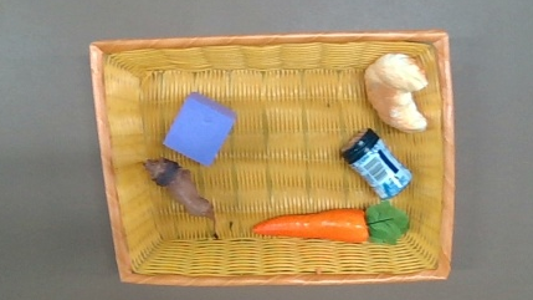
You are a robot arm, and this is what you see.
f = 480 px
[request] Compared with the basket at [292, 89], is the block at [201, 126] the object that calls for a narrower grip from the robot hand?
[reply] yes
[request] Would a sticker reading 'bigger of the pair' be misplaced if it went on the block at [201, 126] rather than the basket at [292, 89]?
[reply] yes
